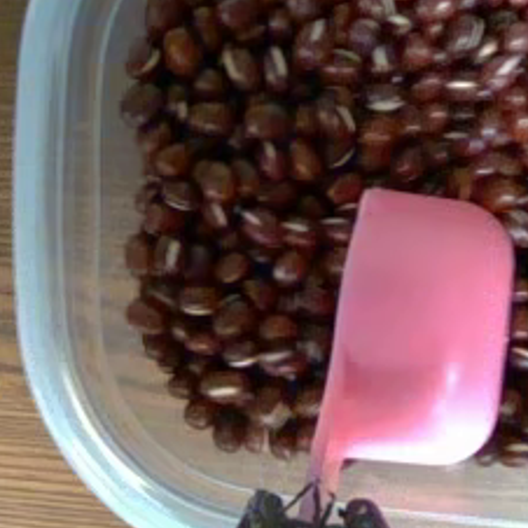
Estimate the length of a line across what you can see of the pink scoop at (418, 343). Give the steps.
True size ≈ 4.2 cm
Endpoints: (400, 461), (442, 198)
Size in the image = √((442 - 400)² + (461 - 198)²) = 266 px
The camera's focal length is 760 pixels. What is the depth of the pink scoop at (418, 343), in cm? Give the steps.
Distance = focal length · true size / size in the image = 760 · 4.2 / 266 = 12.0 cm
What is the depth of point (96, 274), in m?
0.13
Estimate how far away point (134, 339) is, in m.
0.14
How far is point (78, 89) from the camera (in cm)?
12.0
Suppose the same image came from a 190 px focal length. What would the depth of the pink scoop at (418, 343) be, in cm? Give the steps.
Distance = focal length · true size / size in the image = 190 · 4.2 / 266 = 3.0 cm
